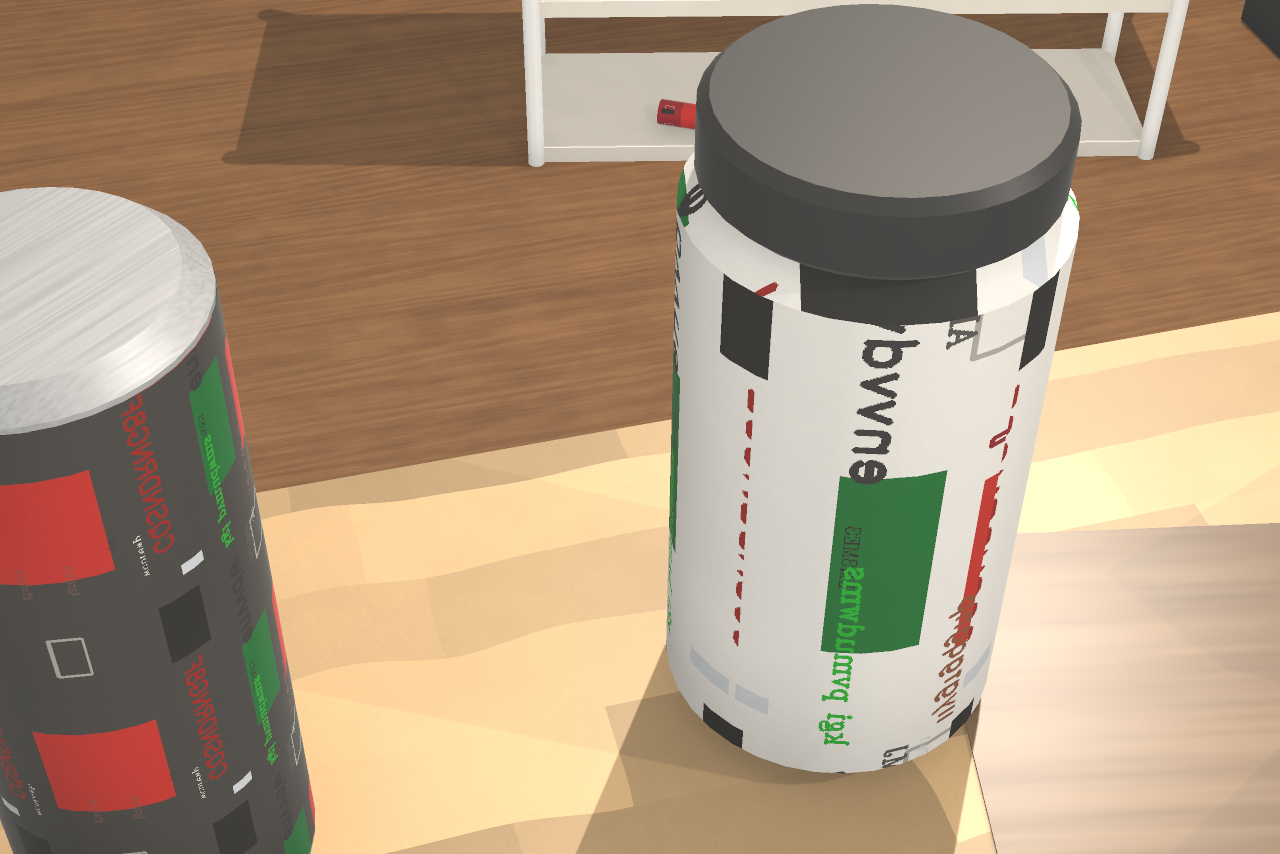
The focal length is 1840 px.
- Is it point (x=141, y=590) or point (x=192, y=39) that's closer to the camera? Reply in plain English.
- Looks like point (x=141, y=590).
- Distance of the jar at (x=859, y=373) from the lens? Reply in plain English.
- Roughly 283 mm.
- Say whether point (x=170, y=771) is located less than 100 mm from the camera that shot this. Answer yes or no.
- no
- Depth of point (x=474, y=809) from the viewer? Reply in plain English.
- Depth: 351 mm.
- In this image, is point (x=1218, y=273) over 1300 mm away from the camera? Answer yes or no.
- yes
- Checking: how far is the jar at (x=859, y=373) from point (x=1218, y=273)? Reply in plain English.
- roughly 1561 mm
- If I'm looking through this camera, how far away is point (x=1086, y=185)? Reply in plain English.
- 1856 mm from the camera.
